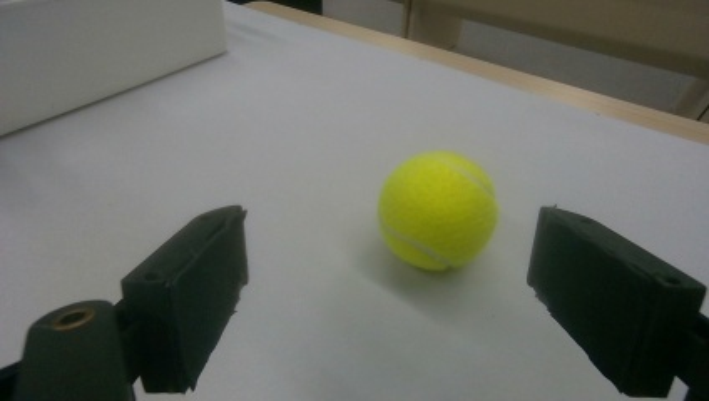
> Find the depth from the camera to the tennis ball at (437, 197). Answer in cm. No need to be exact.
18 centimeters
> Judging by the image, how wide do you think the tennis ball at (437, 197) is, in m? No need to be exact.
0.06 meters
